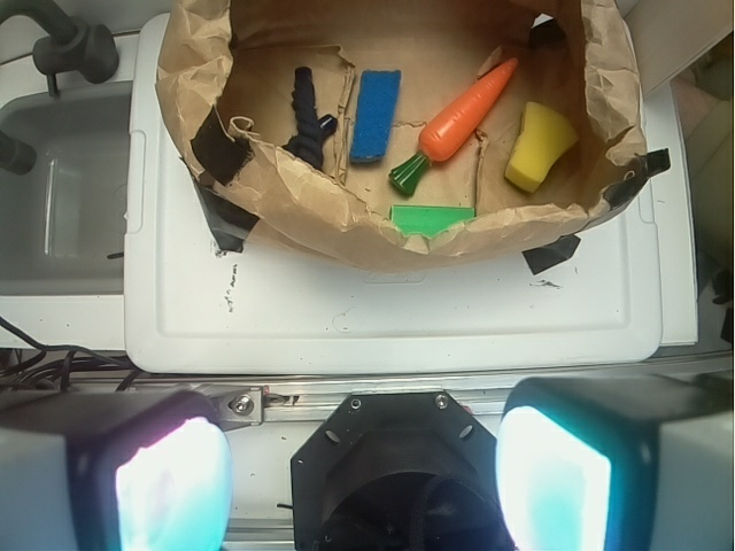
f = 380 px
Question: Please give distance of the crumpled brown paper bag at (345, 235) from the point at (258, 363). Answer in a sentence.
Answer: In the real scene, the crumpled brown paper bag at (345, 235) and the point at (258, 363) are separated by 0.148 m, point to point.

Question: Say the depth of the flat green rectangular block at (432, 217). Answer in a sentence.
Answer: The distance between the lens and the flat green rectangular block at (432, 217) is 0.267 m.

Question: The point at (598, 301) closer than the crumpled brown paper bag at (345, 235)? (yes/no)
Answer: No.

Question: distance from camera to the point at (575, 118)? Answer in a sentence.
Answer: Measured from the camera, the point at (575, 118) is 0.256 m away.

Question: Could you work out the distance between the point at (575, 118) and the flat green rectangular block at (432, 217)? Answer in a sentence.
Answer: The real-world distance between the point at (575, 118) and the flat green rectangular block at (432, 217) is approximately 0.124 m.

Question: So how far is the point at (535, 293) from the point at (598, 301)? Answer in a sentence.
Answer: A string stretched from the point at (535, 293) to the point at (598, 301) would measure 0.049 m.

